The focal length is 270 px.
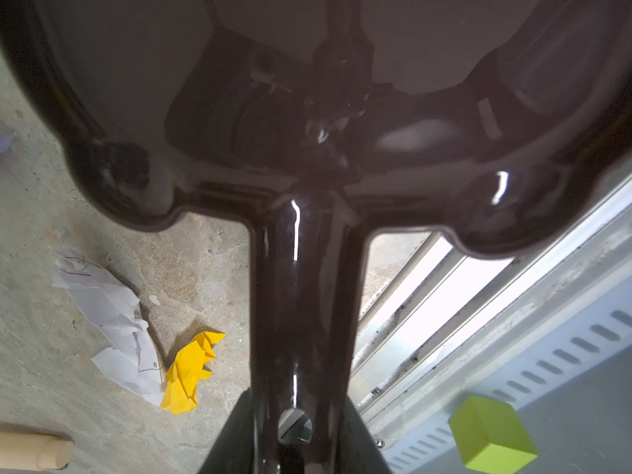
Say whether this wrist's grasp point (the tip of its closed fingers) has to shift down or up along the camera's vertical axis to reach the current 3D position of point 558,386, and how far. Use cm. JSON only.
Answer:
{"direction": "down", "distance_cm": 3.3}

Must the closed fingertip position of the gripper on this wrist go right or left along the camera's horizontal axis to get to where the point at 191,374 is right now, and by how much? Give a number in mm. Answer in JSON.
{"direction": "left", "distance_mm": 77}

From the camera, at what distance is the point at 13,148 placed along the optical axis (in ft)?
0.42

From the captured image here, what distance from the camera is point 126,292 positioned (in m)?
0.16

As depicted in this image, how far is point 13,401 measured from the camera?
0.821 feet

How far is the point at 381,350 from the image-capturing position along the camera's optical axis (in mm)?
182

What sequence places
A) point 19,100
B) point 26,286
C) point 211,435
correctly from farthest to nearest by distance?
1. point 211,435
2. point 26,286
3. point 19,100

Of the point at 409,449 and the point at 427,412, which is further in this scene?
the point at 409,449

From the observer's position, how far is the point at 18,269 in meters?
0.17

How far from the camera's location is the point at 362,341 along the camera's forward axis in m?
0.18

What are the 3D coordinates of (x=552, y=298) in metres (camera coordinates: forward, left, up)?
(0.153, -0.124, -0.031)

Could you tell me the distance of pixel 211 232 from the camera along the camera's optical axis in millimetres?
147

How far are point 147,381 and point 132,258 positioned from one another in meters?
0.09

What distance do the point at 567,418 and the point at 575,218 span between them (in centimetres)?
15.4

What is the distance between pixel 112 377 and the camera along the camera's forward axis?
170mm

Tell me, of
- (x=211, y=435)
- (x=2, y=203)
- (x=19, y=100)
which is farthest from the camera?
(x=211, y=435)

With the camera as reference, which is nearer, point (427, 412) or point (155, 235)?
point (155, 235)

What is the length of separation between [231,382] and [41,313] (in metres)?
0.16

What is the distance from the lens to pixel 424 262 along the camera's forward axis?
0.15 meters

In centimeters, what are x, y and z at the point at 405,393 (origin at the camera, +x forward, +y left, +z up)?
(19.7, -6.5, -10.9)

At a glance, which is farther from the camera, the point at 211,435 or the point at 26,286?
the point at 211,435

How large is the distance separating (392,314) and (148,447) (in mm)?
318

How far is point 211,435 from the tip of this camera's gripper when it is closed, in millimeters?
227

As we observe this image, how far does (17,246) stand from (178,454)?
0.852 ft

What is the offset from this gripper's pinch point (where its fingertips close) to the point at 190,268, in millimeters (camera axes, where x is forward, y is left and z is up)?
(68, 69, 38)

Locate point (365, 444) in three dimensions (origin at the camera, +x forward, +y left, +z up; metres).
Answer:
(0.059, -0.011, -0.045)
